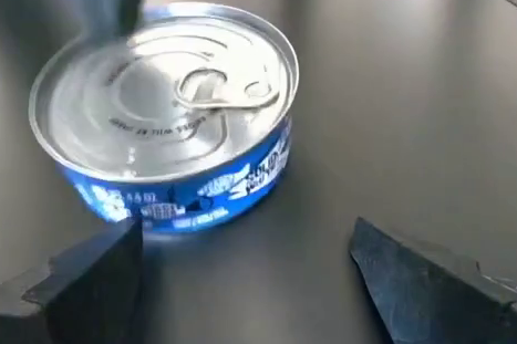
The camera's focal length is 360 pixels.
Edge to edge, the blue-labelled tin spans 0.074 m.
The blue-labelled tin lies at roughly 0.100 m from the camera.
